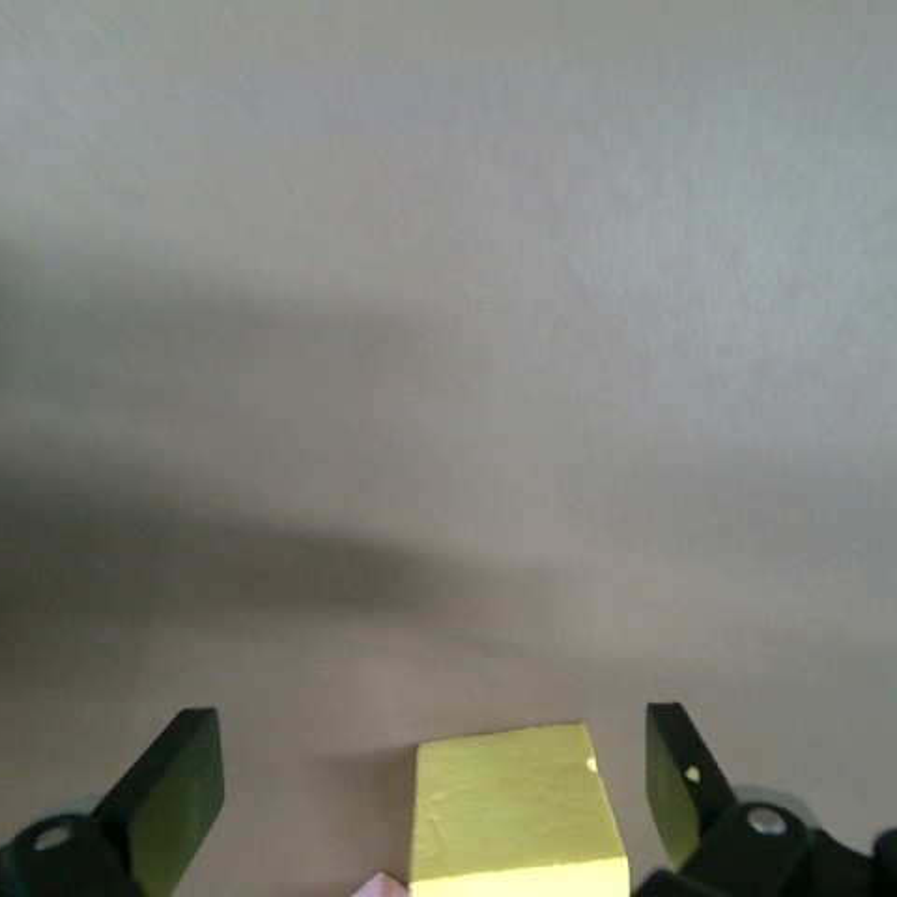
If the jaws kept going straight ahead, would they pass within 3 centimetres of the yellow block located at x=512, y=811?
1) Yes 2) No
2
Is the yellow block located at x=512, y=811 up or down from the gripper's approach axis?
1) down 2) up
1
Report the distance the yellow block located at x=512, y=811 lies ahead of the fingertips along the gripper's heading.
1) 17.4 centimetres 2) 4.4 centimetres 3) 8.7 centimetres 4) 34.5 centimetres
2
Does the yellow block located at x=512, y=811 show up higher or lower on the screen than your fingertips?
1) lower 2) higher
1
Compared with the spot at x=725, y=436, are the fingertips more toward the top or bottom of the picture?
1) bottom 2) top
1
